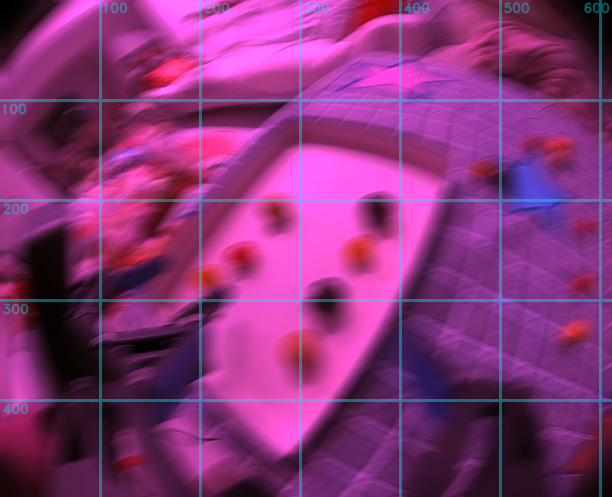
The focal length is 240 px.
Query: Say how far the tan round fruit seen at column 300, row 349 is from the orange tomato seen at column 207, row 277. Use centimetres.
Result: 11.3 cm
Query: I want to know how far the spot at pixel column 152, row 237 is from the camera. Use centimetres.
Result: 51.9 cm
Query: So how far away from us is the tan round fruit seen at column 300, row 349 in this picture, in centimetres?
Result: 14.9 cm
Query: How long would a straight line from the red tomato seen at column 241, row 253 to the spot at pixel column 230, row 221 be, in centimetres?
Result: 6.8 cm
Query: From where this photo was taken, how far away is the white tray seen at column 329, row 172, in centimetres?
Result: 24.1 cm
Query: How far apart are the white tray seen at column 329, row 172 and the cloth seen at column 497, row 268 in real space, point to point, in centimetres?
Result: 19.4 cm
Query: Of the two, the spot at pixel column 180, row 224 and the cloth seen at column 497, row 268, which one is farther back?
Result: the spot at pixel column 180, row 224
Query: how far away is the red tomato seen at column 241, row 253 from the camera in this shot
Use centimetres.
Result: 20.3 cm
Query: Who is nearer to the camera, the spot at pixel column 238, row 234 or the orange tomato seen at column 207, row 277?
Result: the orange tomato seen at column 207, row 277
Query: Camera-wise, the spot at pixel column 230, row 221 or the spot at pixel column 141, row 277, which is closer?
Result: the spot at pixel column 141, row 277
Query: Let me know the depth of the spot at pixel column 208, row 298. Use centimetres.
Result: 15.8 cm
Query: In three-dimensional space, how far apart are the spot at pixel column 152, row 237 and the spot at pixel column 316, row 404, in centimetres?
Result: 56.6 cm
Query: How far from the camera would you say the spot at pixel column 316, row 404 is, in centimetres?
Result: 15.0 cm
